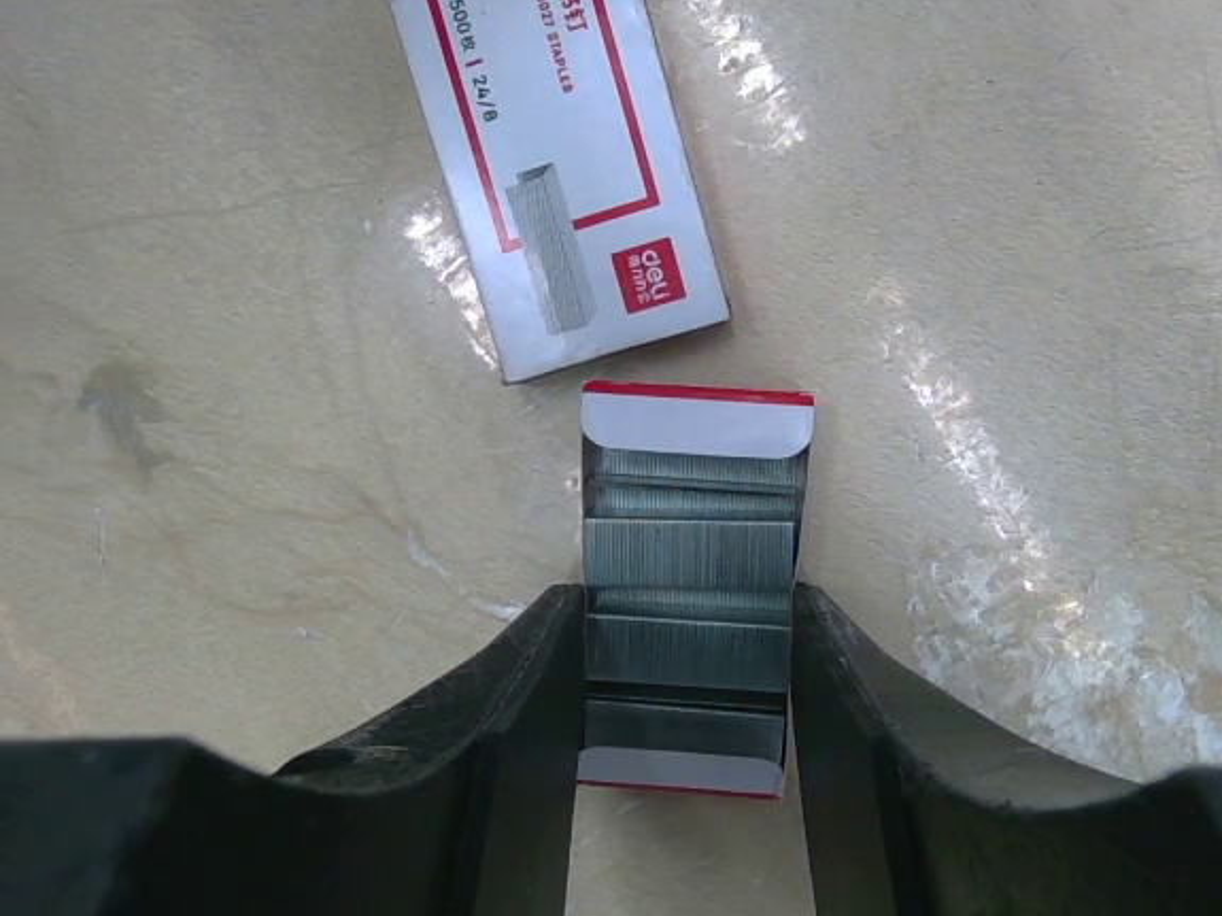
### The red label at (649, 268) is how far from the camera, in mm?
134 millimetres

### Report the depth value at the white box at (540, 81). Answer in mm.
131 millimetres

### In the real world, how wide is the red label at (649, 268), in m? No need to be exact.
0.01 metres

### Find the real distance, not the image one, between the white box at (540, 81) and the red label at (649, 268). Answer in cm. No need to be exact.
3 centimetres

